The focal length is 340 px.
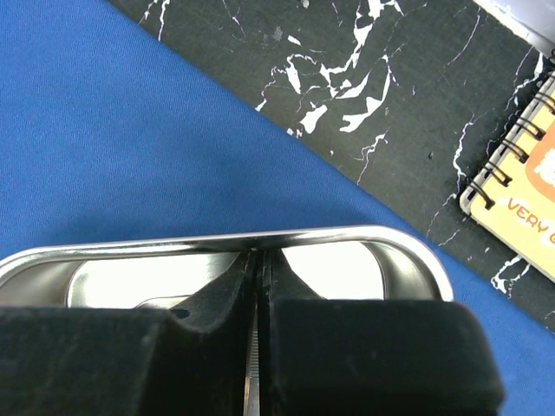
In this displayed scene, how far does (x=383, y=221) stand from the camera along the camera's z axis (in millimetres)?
152

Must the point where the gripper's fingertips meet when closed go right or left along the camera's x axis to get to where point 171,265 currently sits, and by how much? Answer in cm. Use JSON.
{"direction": "left", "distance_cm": 3.9}

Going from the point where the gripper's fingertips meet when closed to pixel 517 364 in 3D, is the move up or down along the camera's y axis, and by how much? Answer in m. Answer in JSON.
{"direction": "down", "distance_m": 0.055}

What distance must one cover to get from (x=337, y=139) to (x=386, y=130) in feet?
0.076

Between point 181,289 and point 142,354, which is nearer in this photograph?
point 142,354

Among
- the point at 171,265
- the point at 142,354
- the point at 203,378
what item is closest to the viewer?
the point at 142,354

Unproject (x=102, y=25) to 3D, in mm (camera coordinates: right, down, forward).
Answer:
(-73, -78, 141)

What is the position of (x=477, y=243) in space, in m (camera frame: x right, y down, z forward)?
(0.096, 0.016, 0.164)

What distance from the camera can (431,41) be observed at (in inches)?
6.13

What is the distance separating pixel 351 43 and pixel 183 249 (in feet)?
0.382

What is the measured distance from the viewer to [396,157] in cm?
15.9

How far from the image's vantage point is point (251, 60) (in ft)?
0.497

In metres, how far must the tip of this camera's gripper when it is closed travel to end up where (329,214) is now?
0.034

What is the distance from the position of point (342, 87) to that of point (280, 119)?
0.105 feet

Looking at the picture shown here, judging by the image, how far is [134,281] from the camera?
15.1 cm

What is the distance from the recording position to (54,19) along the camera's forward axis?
13.9cm

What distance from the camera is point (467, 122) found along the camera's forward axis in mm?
159

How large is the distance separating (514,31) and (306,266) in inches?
5.76

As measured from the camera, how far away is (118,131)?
144mm

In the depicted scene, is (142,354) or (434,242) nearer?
(142,354)

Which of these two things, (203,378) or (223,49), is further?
(223,49)

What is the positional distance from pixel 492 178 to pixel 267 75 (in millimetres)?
110

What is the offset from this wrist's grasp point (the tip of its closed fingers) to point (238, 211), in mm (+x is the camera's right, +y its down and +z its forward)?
(-9, -16, 0)

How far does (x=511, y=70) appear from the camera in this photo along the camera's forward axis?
15.9 cm

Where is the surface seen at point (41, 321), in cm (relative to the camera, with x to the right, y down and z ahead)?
(-2.3, 1.0, 3.2)

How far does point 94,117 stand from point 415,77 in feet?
0.470

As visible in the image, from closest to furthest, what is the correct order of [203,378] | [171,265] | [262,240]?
[203,378] → [262,240] → [171,265]
